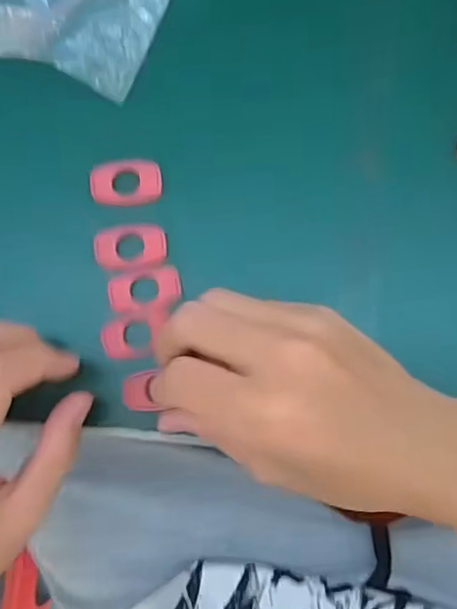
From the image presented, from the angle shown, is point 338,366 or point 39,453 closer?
point 338,366

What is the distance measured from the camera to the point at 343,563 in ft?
1.272

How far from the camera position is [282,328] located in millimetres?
204

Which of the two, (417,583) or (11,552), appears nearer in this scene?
(11,552)

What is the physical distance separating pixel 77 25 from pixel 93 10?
10 mm

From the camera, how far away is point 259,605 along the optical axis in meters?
0.362

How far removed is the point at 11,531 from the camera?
0.722ft

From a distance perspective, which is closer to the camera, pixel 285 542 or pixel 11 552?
pixel 11 552

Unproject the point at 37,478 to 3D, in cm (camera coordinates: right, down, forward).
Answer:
(-7.5, 6.9, 22.6)

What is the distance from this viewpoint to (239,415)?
0.195 metres

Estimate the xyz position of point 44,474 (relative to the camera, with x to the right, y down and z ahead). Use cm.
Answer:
(-7.3, 6.8, 22.7)

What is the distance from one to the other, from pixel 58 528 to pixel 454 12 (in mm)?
388

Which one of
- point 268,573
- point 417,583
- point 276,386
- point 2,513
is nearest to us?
point 276,386

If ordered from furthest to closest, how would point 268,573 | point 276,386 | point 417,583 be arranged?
point 417,583 → point 268,573 → point 276,386

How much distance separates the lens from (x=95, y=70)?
255 mm

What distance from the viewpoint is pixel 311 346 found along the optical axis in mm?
202

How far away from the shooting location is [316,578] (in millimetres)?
365

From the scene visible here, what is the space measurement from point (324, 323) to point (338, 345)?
10 millimetres

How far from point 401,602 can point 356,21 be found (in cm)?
34.4

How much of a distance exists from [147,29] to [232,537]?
0.325 m

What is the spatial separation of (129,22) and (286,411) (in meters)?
0.184

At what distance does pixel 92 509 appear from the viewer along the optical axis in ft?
1.316

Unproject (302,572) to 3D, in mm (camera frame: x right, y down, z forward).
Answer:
(48, 175, 369)
